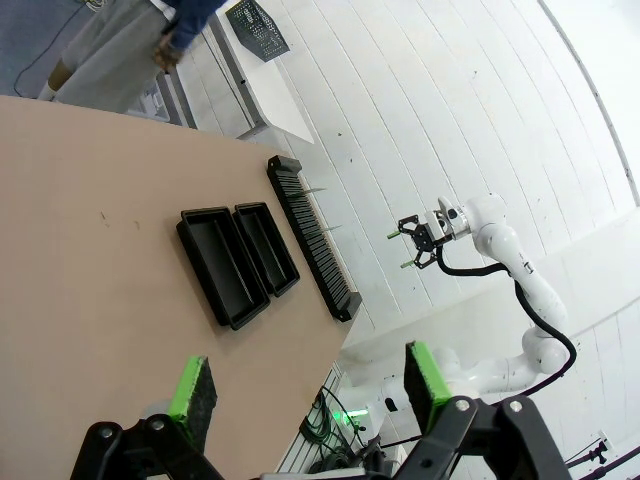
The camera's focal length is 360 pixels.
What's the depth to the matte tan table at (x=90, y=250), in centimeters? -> 35 cm
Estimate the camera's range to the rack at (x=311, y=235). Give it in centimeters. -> 100 cm
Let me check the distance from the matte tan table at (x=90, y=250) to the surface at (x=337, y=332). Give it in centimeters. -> 69 cm
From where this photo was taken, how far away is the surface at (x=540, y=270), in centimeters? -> 184 cm
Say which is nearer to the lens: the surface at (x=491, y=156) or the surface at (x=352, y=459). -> the surface at (x=352, y=459)
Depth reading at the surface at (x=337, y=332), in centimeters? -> 93 cm
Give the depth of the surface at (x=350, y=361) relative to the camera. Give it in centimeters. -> 221 cm
